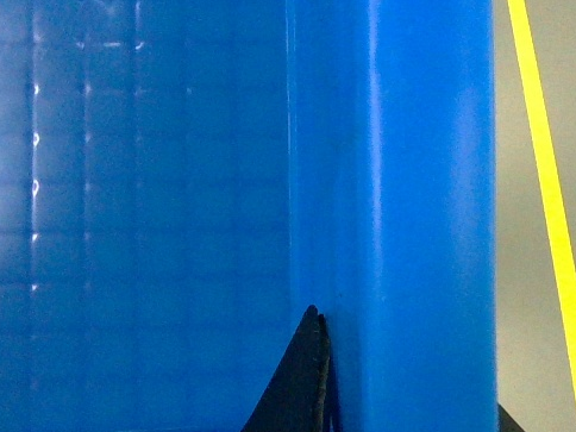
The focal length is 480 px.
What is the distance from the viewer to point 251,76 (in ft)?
0.736

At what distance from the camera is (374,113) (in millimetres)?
62

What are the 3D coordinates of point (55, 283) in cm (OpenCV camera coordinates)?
(-10.3, 3.0, 22.0)

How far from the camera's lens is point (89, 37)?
225 mm

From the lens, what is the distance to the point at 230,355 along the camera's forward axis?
0.725 feet

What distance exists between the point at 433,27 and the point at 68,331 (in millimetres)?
211

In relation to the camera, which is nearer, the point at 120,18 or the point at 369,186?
the point at 369,186

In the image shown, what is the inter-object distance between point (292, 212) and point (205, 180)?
0.143 feet

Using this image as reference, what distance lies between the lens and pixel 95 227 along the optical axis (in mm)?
221

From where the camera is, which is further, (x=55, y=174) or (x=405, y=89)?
(x=55, y=174)

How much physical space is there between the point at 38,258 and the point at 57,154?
1.87 inches

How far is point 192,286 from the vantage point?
0.221m

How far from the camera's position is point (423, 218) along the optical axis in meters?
0.059

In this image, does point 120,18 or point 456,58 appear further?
point 120,18

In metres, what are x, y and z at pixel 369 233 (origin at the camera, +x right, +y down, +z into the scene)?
(0.011, 0.002, 0.062)

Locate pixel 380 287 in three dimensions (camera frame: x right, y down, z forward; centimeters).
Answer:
(1.2, 0.9, 6.0)

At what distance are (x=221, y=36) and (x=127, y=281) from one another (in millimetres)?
121

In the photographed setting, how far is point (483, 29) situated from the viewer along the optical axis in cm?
5.9

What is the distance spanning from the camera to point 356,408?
65 millimetres

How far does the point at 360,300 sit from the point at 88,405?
19.6 cm

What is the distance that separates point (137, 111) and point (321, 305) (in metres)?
0.150
